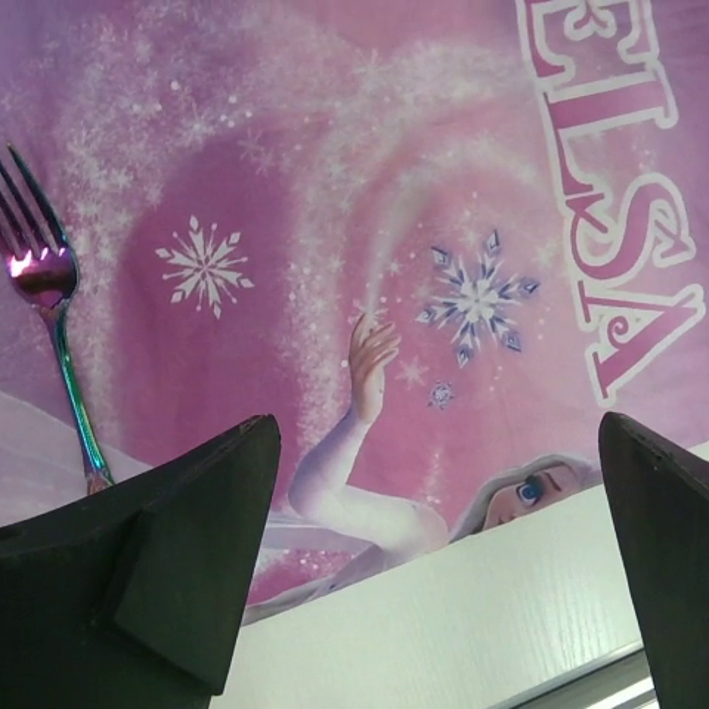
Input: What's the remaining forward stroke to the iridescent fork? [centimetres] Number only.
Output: 10.3
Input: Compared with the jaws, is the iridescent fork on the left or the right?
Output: left
